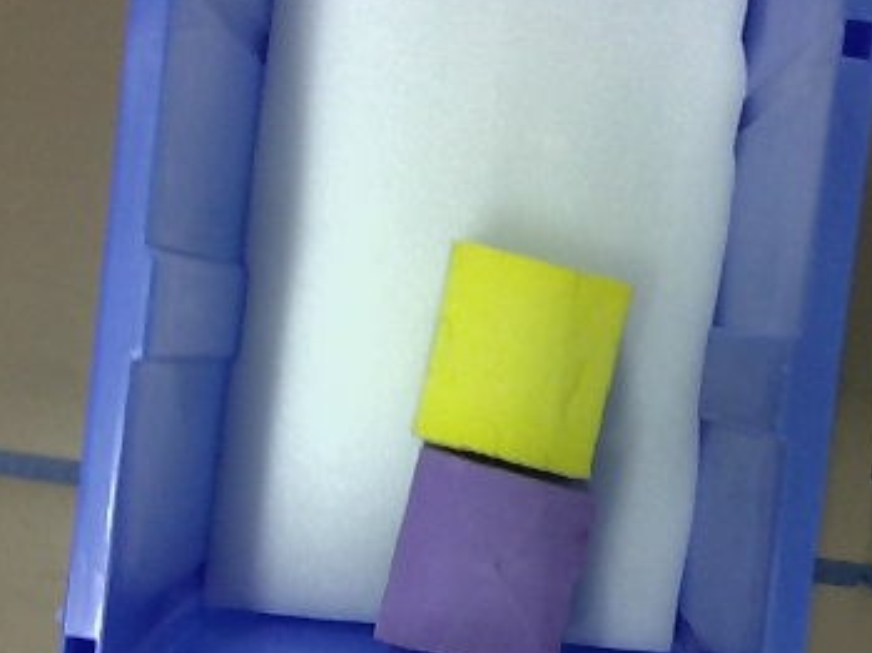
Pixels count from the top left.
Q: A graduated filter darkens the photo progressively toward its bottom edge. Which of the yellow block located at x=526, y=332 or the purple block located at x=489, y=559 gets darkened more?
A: the purple block
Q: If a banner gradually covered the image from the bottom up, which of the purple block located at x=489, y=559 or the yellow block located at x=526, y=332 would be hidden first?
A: the purple block
